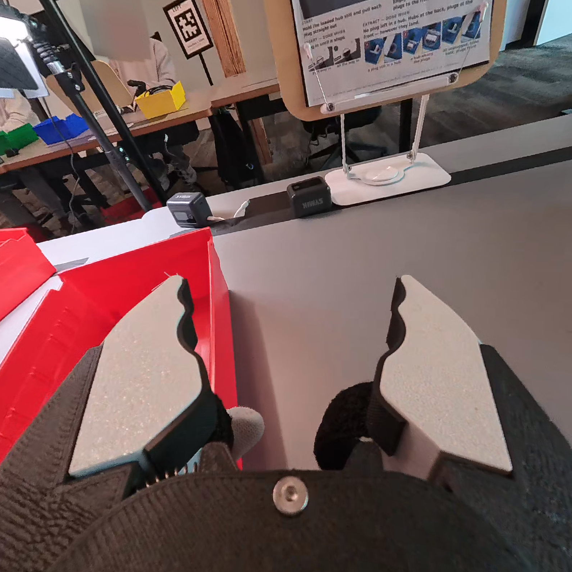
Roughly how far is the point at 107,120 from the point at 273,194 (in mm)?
1702

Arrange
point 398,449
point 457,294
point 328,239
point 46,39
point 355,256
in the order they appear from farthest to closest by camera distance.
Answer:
point 46,39 → point 328,239 → point 355,256 → point 457,294 → point 398,449

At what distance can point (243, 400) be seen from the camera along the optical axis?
31.6 cm

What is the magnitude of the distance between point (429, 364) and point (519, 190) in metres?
0.560

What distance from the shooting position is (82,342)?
1.279 feet

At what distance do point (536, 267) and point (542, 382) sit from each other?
0.167m

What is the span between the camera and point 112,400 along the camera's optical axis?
7.0 cm

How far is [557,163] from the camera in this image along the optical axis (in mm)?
507

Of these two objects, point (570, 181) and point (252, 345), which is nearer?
point (252, 345)

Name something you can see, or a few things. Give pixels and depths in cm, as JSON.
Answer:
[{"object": "black-and-white marker sign", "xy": [188, 25], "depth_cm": 226.2}, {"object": "printed instruction sheet", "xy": [389, 12], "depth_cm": 43.3}]

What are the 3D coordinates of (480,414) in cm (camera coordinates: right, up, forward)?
(4.5, -2.9, 6.4)

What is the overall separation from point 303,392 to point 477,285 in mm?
254

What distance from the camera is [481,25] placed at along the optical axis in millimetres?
433

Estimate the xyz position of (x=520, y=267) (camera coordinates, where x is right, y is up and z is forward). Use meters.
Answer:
(0.299, 0.023, 0.361)

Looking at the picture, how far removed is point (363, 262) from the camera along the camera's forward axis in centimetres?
43.6

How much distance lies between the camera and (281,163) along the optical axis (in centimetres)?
275.9

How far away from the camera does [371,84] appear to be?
47.6 cm
